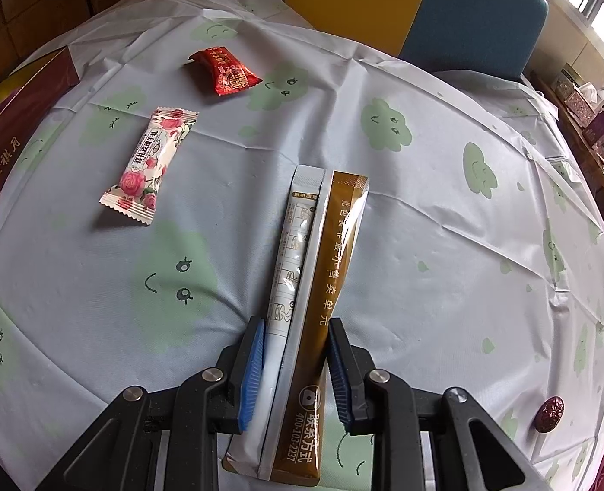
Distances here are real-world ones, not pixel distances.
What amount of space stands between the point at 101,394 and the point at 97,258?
2.84 inches

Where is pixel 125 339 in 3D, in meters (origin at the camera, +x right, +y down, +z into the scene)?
(-0.085, 0.044, 0.101)

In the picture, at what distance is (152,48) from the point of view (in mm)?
182

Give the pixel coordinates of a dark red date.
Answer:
(550, 414)

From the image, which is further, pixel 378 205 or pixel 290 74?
pixel 290 74

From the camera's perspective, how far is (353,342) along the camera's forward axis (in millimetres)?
122

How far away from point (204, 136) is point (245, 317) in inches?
4.60

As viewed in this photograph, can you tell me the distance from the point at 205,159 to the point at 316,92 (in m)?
0.105

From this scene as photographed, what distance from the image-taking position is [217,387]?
70 mm

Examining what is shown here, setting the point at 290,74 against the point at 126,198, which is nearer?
the point at 126,198

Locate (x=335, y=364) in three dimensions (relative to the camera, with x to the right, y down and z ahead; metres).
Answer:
(0.012, 0.043, 0.089)

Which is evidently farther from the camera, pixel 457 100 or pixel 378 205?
pixel 457 100

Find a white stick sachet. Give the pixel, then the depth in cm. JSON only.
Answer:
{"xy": [291, 264], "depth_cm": 12.2}

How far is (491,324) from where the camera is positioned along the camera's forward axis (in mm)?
139

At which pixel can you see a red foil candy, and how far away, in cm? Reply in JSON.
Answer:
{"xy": [224, 70], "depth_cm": 16.7}

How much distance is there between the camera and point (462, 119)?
0.730ft

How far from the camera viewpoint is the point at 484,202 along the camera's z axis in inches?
7.09

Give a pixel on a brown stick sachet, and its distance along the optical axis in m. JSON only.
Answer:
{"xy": [335, 280], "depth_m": 0.117}

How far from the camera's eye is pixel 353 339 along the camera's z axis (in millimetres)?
122

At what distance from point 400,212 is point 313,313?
0.288 ft

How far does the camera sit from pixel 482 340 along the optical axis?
134 mm

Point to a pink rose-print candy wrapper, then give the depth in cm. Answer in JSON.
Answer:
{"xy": [148, 160], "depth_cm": 12.7}
